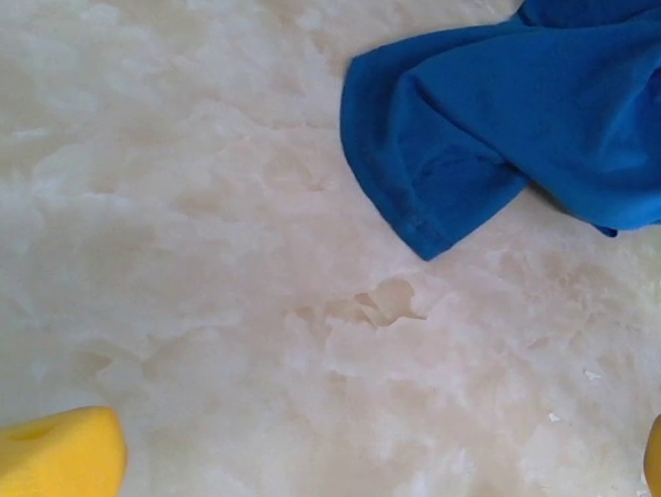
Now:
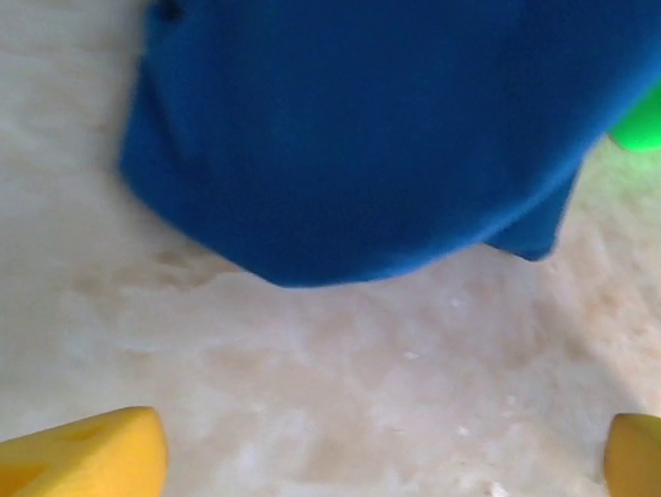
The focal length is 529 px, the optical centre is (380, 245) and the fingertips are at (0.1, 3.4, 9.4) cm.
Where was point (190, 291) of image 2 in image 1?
[378, 329]
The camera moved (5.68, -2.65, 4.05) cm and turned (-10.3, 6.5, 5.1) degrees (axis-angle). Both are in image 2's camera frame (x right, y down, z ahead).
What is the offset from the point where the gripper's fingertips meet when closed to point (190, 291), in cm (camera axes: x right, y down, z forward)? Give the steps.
In image 1: (378, 329)
Lens distortion: small
Corrected for the turn = (378, 329) rotated by (10.3, -6.5, -5.1) degrees = (321, 236)
Parallax in x = 321 - 190 = 131 px
Pixels from centre = 321 - 380 = -59 px
Depth = (focal length * move right - pixels from centre * move ahead) / parallax = (529 * 5.68 - (-59) * 4.05) / 131 = (3004.72 - (-238.95)) / 131 = 3243.67 / 131 = 24.8 cm
Right of the camera = (x - centre x) * depth / focal length = (190 - 380) * 24.8 / 529 = -8.9 cm
Down from the camera = (y - centre y) * depth / focal length = (291 - 245) * 24.8 / 529 = 2.2 cm
From the fingertips = (right, down, depth) - fingertips = (-8.9, 2.2, 24.8) - (0.1, 3.4, 9.4) = (-9.0, -1.2, 15.4) cm
Would the fingertips close on that exact spot? no
